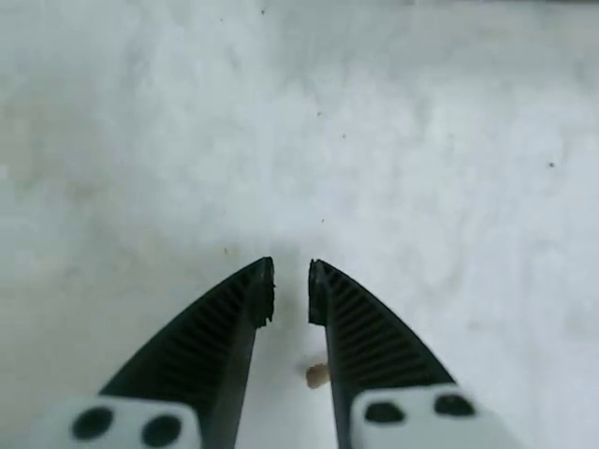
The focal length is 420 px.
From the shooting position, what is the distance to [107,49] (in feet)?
0.502

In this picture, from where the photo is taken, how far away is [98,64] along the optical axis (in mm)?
153

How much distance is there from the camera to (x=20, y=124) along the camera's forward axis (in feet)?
0.503

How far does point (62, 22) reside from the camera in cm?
15.4

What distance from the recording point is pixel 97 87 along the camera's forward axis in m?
0.152

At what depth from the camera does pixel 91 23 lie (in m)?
0.154

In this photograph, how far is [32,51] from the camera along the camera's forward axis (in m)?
0.154
